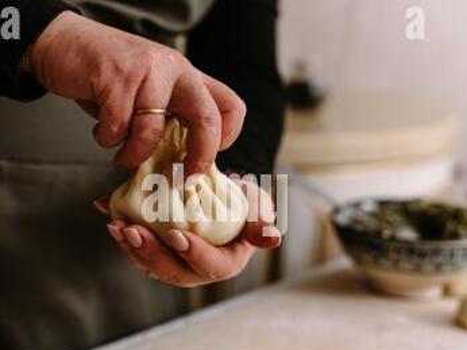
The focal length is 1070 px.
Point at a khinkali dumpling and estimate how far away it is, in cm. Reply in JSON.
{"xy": [178, 199], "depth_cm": 70.1}
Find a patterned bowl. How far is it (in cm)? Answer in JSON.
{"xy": [409, 256], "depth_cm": 100.6}
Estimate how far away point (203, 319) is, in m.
0.967
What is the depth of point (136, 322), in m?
0.991
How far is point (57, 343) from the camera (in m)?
0.932
